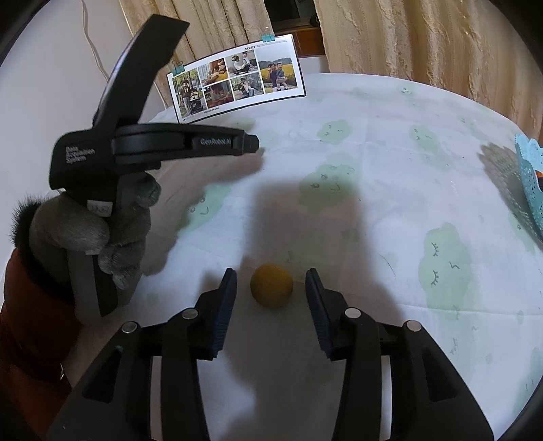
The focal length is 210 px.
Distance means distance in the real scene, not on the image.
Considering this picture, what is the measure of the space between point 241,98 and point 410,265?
0.423 m

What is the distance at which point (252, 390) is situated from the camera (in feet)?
0.296

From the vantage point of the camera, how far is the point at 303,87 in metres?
0.354

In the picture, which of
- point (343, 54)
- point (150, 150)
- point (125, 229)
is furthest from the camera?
point (343, 54)

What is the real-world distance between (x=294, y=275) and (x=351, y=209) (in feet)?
0.229

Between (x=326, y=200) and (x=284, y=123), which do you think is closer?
(x=326, y=200)

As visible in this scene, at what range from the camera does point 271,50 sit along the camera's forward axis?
31.5cm

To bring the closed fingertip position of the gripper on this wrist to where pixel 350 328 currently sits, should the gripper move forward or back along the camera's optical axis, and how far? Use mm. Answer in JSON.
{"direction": "back", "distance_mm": 60}

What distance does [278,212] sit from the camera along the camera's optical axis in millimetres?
173

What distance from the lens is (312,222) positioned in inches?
6.23

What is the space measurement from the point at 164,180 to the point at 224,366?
247 millimetres

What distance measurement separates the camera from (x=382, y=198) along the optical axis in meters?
0.155

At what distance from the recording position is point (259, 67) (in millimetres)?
340

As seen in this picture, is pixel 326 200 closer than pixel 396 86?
Yes

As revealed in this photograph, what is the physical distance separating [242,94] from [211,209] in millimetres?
312

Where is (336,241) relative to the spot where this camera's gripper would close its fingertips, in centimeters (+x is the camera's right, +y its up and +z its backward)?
(4.6, 2.3, -1.3)

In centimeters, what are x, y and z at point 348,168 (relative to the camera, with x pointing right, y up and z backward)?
(7.7, 5.3, -18.8)

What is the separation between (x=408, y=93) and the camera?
0.978 feet

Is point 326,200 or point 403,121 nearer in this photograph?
point 326,200

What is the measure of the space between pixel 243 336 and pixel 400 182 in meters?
0.179

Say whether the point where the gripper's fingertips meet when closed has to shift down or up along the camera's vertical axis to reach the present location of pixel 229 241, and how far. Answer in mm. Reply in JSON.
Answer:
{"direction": "up", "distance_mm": 22}

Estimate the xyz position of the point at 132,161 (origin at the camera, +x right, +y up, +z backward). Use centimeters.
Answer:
(-6.8, 3.1, -8.6)

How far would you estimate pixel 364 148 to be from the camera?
0.672 ft

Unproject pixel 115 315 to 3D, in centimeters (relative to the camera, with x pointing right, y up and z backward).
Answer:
(-14.2, -8.6, -14.0)

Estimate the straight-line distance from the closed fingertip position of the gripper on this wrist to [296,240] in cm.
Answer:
3.8

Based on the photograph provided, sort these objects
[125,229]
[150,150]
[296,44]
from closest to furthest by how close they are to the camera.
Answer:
[150,150] < [125,229] < [296,44]

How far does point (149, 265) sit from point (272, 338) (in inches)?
5.12
